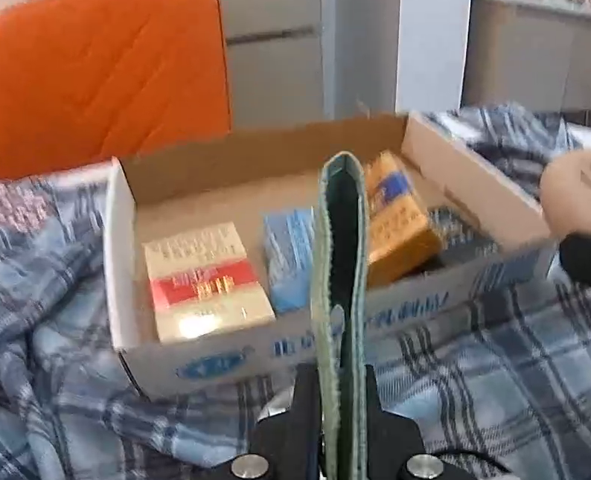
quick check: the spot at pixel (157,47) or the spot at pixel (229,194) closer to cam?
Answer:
the spot at pixel (229,194)
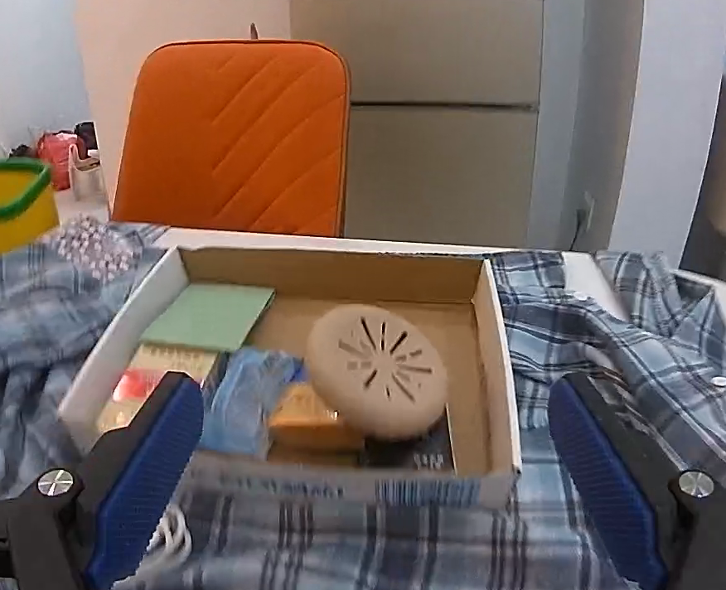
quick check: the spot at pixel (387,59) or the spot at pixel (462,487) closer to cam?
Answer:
the spot at pixel (462,487)
